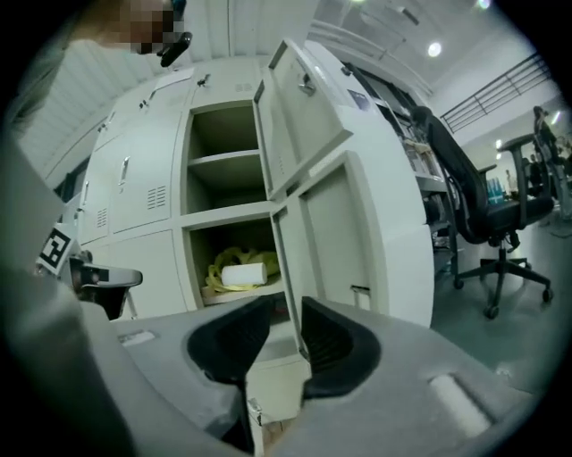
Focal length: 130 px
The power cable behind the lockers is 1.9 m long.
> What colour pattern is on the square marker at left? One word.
Black-and-white
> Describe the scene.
A gripper's dark jaws are in front of a row of pale metal lockers, two of which have their doors open. Inside the lower open compartment is something yellow and crumpled with a white object on it. To the right, a black office chair stands on a greenish floor in a bright indoor space.
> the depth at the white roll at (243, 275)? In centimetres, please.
38 centimeters
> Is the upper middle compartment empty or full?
The upper middle compartment looks empty.
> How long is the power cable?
1.9 m
